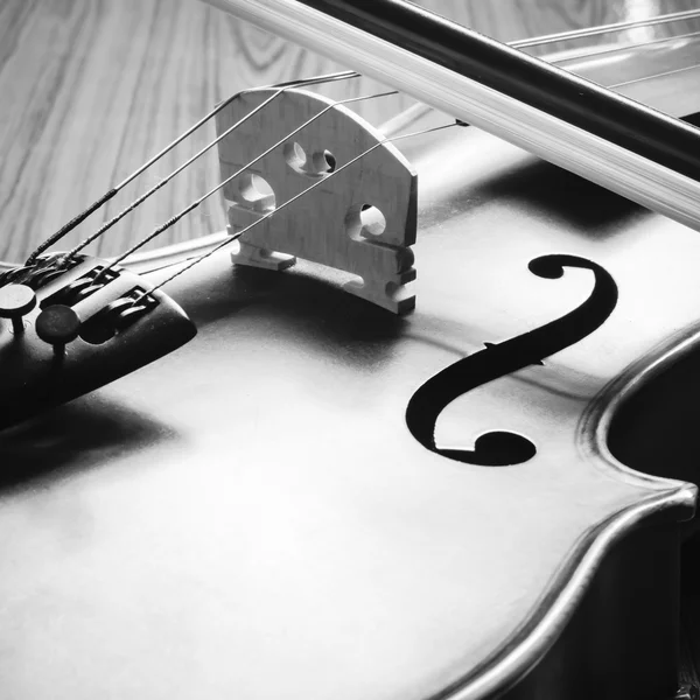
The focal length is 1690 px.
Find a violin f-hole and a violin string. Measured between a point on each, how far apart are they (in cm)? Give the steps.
Violin f-hole: pixel (509, 364), depth ≈ 28.8 cm
Violin string: pixel (169, 148), depth ≈ 29.7 cm
Difference in the image plane ≈ 7.0 cm
Depth difference = 29.7 - 28.8 = 0.9 cm
Distance = √(difference in the image plane² + depth difference²) = √(7.0² + 0.9²) = 7.1 cm
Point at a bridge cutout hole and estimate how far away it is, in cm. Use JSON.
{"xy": [309, 162], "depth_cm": 31.2}
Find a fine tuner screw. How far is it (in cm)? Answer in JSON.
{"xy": [57, 327], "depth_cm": 26.6}
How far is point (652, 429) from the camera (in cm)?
29.2
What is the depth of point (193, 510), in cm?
24.7
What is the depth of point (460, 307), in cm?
30.6
